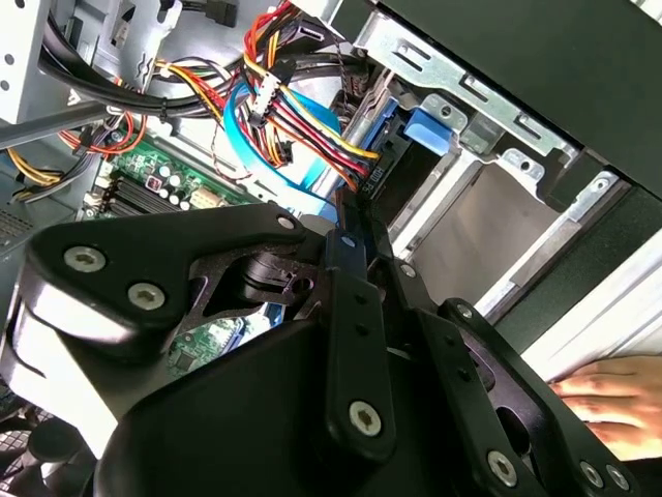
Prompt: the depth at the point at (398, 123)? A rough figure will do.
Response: 6 inches

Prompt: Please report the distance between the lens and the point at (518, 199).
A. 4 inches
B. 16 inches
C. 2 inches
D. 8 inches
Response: D

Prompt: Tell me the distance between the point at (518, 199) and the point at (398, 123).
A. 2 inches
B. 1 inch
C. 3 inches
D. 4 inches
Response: D

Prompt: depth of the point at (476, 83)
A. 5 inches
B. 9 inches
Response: A

